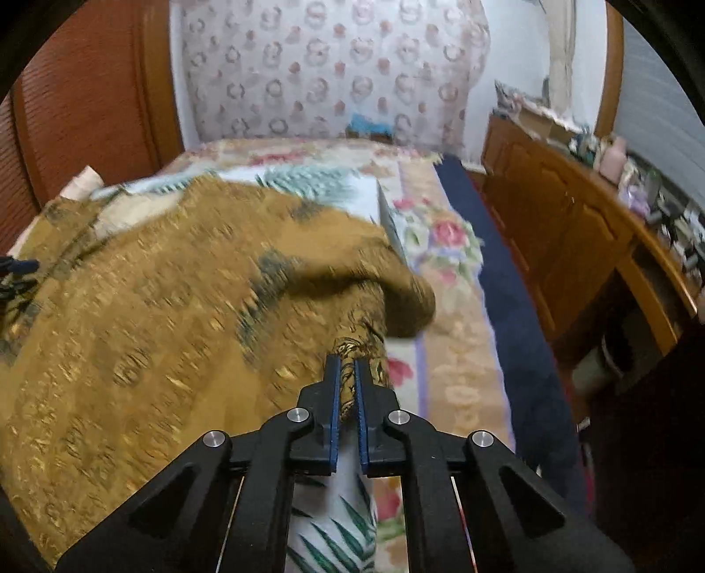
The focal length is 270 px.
Has the garment @ (176, 309) got more than 80 millimetres of space between it and the camera?
Yes.
For the log: distance between the wooden cabinet @ (573, 238) and the surface at (231, 147), in millimeters?
1715 millimetres.
What is the depth value of the surface at (482, 186), in millimeters?
1812 millimetres.
how far is it the surface at (521, 424) to the floral cover @ (445, 247)
(Unit: millimeters)
467 millimetres.
the depth at the floral cover @ (445, 247), in millimeters?
668 millimetres.
How far off is the wooden cabinet @ (573, 238) from whoever took this picture, in millimeters?
820 millimetres.
